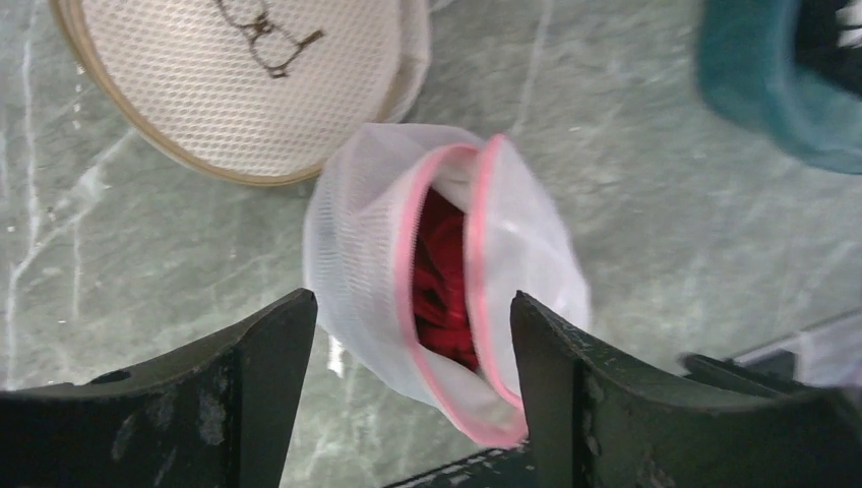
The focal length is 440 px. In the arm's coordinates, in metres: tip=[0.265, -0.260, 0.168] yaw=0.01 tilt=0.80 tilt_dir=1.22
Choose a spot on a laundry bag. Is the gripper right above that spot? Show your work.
Laundry bag: pixel (435, 231)
Going straight down, the gripper lands at: (389, 279)
Error right in the image ≈ 0.036 m
Error up in the image ≈ 0.014 m
Image right, in the arm's axes = (cos(yaw), sin(yaw)) = (cos(0.01), sin(0.01)) = (1.000, 0.010)
Image up, in the arm's axes = (-sin(yaw), cos(yaw)) = (-0.010, 1.000)
Move = error right · image right + error up · image up = 0.036 · (1.000, 0.010) + 0.014 · (-0.010, 1.000) = (0.036, 0.014) m
New position = tip + move = (0.265, -0.260) + (0.036, 0.014) = (0.301, -0.246) m
Distance to move = √(0.036² + 0.014²) = 0.039 m
Lined up (within 0.02 m)? 0.039 ≥ 0.02, so no
